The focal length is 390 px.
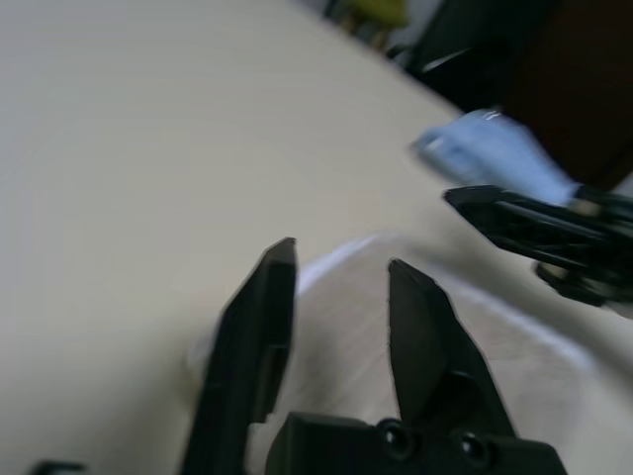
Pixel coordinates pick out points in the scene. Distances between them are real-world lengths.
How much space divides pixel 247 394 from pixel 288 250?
0.160 ft

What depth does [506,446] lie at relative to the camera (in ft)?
0.202

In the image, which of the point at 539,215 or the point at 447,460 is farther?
the point at 539,215

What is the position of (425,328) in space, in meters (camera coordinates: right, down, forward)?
(0.027, 0.022, 0.096)

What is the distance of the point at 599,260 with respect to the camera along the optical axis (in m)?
0.218

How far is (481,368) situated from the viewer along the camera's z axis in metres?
0.084

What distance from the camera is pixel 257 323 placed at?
8.5 cm

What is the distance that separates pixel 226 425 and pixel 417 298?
6.1cm

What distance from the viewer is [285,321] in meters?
0.089

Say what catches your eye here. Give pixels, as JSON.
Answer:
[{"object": "white edging", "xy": [330, 260]}]

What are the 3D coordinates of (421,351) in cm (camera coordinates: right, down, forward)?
(2.6, 2.7, 9.5)

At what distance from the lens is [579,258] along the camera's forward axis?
0.730ft

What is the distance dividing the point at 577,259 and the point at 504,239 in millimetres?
40

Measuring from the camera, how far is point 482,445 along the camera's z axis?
0.062 meters

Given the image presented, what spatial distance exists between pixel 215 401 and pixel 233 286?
132 millimetres

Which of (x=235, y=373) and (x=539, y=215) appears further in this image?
(x=539, y=215)

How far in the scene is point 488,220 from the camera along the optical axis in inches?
9.23
